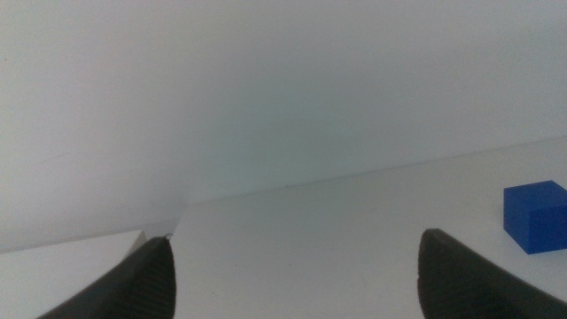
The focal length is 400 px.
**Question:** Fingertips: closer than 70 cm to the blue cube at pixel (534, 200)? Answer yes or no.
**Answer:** Yes.

